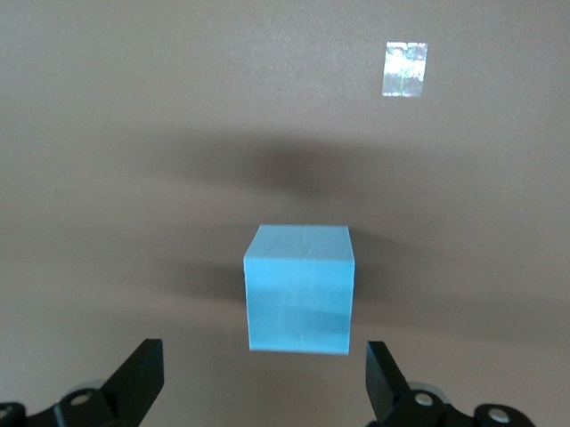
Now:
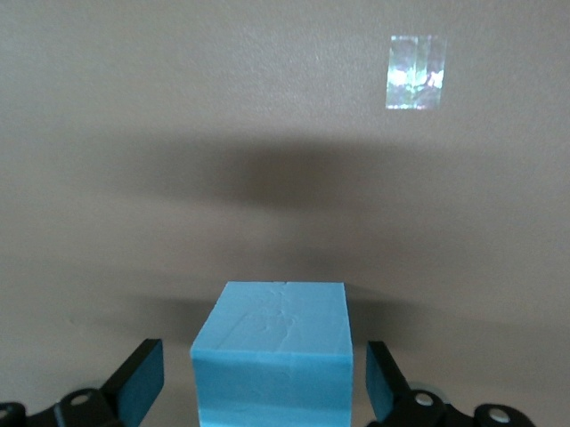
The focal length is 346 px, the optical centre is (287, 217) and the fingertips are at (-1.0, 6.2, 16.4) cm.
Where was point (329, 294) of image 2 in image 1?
[337, 232]
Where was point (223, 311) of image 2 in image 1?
[262, 240]
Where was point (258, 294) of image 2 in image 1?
[285, 232]
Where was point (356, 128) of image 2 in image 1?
[360, 110]
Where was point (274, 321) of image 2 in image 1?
[299, 245]
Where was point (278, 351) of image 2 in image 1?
[304, 259]
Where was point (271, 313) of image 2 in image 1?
[296, 241]
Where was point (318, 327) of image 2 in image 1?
[330, 250]
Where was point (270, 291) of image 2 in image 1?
[293, 230]
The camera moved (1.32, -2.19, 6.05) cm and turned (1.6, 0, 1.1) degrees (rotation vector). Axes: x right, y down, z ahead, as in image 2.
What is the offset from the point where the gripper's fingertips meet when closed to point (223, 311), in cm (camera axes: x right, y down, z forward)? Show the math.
In image 1: (262, 240)
Lens distortion: small
Corrected for the turn = (262, 240) rotated by (-1.6, 0, -1.1) degrees = (262, 250)
Disparity in y = 250 − 311 = -61 px
Pixels from centre = 250 − 217 = 33 px
Depth = (focal length × move down − pixels from centre × move ahead) / disparity = (346 × (-2.19) − 33 × 6.05) / (-61) = (-757.74 − 199.65) / (-61) = -957.39 / (-61) = 15.7 cm
Right of the camera = (x − centre x) × depth / focal length = (223 − 287) × 15.7 / 346 = -2.9 cm
Down from the camera = (y − centre y) × depth / focal length = (311 − 217) × 15.7 / 346 = 4.3 cm
Offset = (right, down, depth) − fingertips = (-2.9, 4.3, 15.7) − (-1.0, 6.2, 16.4) = (-1.9, -1.9, -0.7) cm
If I closed now, would that point be between the fingertips? no
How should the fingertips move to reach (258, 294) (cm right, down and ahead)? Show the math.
In image 1: (285, 232)
Lens distortion: small
Corrected for the turn = (285, 232) rotated by (-1.6, 0, -1.1) degrees = (285, 242)
Disparity in y = 242 − 294 = -52 px
Pixels from centre = 242 − 217 = 25 px
Depth = (focal length × move down − pixels from centre × move ahead) / disparity = (346 × (-2.19) − 25 × 6.05) / (-52) = (-757.74 − 151.25) / (-52) = -908.99 / (-52) = 17.5 cm
Right of the camera = (x − centre x) × depth / focal length = (258 − 287) × 17.5 / 346 = -1.5 cm
Down from the camera = (y − centre y) × depth / focal length = (294 − 217) × 17.5 / 346 = 3.9 cm
Offset = (right, down, depth) − fingertips = (-1.5, 3.9, 17.5) − (-1.0, 6.2, 16.4) = (-0.5, -2.3, 1.1) cm
If I closed now, would that point be between the fingertips? no
